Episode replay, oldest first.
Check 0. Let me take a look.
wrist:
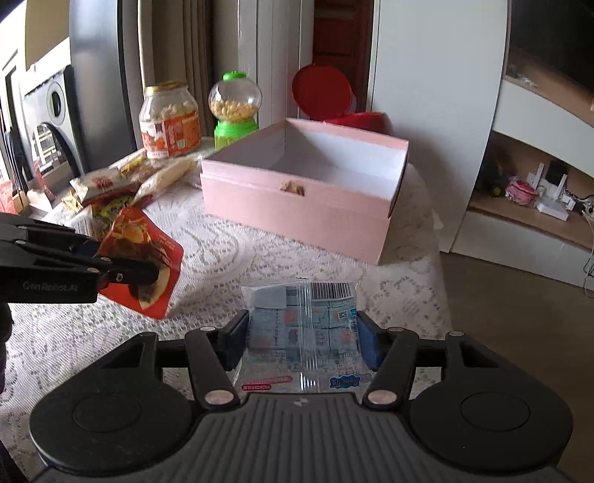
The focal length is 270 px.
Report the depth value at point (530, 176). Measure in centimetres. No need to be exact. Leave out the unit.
99
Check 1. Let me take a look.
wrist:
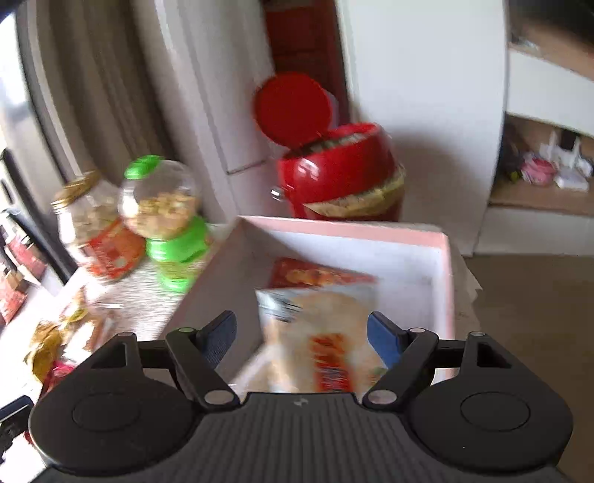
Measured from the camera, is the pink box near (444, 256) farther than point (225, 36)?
nope
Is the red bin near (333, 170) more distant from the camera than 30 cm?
yep
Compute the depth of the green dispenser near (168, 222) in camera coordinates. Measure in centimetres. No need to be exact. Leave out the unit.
25
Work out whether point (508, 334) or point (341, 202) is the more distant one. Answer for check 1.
point (508, 334)
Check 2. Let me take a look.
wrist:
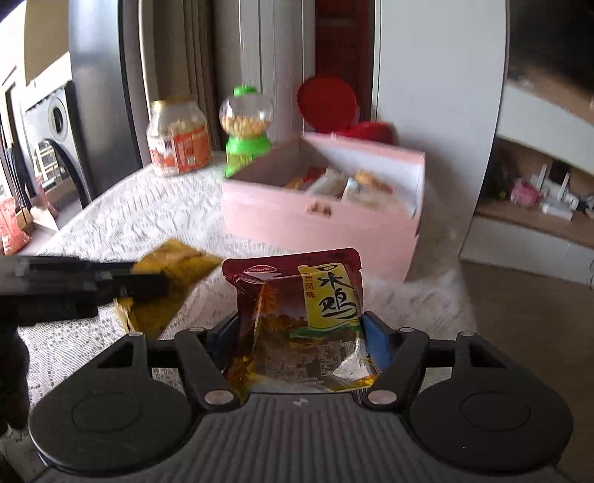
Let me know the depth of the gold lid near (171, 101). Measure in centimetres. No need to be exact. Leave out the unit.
40
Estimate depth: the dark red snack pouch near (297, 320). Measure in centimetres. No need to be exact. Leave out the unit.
13
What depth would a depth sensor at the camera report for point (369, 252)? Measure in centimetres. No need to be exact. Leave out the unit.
24
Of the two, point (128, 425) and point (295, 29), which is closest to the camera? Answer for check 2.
point (128, 425)
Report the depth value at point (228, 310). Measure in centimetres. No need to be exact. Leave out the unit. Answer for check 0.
21
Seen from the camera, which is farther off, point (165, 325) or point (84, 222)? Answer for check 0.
point (84, 222)
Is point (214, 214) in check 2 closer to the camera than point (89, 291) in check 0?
nope
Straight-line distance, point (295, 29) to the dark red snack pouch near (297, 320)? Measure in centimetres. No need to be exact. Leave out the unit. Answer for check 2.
86
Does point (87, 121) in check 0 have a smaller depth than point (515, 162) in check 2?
yep
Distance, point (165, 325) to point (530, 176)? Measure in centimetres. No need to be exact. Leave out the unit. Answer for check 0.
153
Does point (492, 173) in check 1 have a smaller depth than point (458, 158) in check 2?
yep
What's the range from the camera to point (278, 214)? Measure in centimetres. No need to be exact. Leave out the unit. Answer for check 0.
27
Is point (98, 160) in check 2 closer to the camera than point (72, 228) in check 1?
nope
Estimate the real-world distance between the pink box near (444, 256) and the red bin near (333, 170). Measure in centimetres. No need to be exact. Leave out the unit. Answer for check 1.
31
